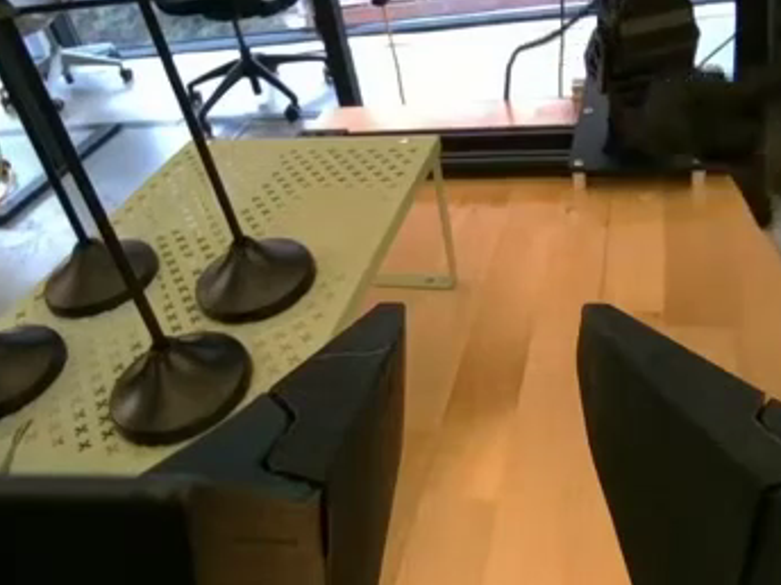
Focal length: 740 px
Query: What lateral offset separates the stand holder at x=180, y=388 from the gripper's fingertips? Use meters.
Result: left by 0.123 m
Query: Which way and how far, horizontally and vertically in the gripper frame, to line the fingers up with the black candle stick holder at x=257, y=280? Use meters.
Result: left by 0.102 m / down by 0.120 m
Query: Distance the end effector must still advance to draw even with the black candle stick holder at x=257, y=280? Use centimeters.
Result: approx. 27.0 cm
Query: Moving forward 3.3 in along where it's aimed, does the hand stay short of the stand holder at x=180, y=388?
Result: yes
